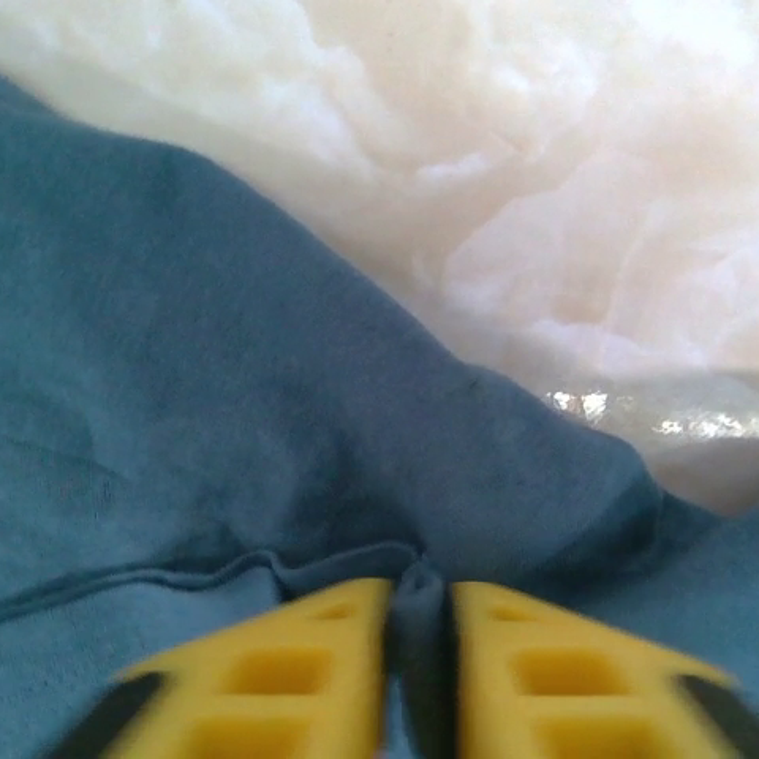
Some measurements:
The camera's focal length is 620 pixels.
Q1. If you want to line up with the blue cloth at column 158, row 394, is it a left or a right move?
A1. left

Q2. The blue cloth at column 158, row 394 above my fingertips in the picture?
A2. yes

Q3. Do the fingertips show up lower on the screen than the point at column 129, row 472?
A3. yes

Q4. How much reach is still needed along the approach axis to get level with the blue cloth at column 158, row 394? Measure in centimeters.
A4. 3.4 cm

